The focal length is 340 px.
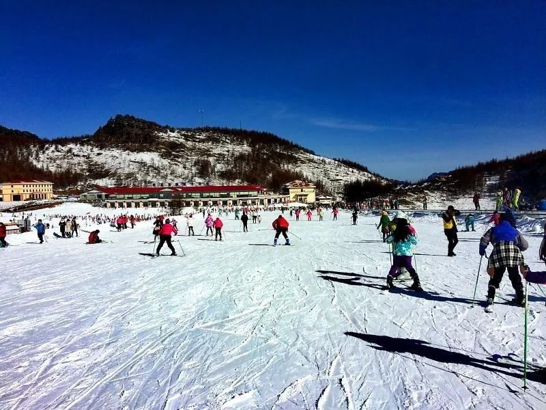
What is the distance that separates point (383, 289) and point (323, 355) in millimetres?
3013

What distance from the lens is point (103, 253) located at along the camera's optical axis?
1359 centimetres

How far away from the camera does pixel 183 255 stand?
11977 mm

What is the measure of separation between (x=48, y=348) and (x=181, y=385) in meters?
2.25

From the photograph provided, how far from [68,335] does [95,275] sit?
15.2 ft

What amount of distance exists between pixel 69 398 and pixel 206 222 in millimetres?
16021

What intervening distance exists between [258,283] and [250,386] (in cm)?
404

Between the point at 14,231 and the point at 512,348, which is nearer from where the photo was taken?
the point at 512,348

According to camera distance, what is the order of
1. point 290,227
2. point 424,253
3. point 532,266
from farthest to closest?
1. point 290,227
2. point 424,253
3. point 532,266

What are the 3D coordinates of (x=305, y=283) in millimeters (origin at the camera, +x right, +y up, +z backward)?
(697, -1679, -7289)

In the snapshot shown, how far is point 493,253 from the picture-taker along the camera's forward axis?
498 cm

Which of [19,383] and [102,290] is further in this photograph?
[102,290]

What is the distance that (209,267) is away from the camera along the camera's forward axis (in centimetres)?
955

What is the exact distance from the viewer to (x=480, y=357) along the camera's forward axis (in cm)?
370

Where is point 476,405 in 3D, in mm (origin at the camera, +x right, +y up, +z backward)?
(1730, -1707, -2891)

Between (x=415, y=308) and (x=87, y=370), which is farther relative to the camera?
(x=415, y=308)

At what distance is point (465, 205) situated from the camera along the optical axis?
37.6 m

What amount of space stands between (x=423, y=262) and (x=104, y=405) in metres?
8.21

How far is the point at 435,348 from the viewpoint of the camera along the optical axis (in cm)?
393

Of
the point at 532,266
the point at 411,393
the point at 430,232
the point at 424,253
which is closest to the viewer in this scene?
the point at 411,393

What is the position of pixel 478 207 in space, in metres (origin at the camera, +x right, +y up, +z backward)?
(15.32, -0.18, -25.34)

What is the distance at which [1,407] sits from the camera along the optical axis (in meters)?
3.15

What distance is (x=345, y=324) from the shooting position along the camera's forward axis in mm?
4816
